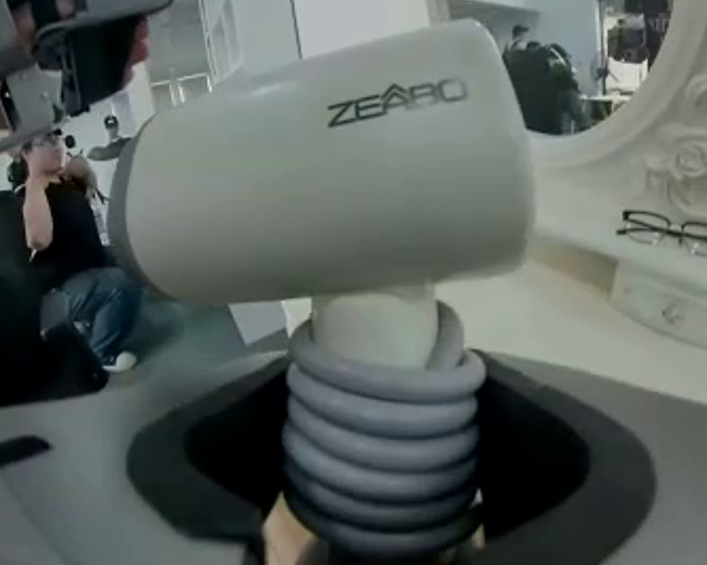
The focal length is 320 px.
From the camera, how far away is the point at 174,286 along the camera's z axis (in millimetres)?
87

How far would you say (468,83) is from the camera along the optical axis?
1.98 inches

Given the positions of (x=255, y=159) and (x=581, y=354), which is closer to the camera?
(x=255, y=159)

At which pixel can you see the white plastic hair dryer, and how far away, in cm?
(322, 189), 6.2 cm

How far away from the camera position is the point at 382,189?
5.9 cm

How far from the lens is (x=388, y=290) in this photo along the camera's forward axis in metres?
0.074

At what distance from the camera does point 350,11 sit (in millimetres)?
683

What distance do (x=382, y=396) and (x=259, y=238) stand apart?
0.146ft

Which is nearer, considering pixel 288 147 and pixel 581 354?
pixel 288 147

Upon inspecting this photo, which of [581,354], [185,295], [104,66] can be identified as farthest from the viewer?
[581,354]

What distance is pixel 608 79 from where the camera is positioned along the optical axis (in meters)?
0.314

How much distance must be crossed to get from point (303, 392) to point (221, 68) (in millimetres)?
1964

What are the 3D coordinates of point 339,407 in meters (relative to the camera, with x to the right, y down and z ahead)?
(-0.003, 0.029, 0.075)

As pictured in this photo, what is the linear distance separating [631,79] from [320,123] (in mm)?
506

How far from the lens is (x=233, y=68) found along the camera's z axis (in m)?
1.200

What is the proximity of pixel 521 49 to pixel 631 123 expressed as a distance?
9.30 inches

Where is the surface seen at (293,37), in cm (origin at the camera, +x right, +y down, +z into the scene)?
(-27.6, -98.2, 105.4)

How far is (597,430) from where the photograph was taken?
0.053 metres
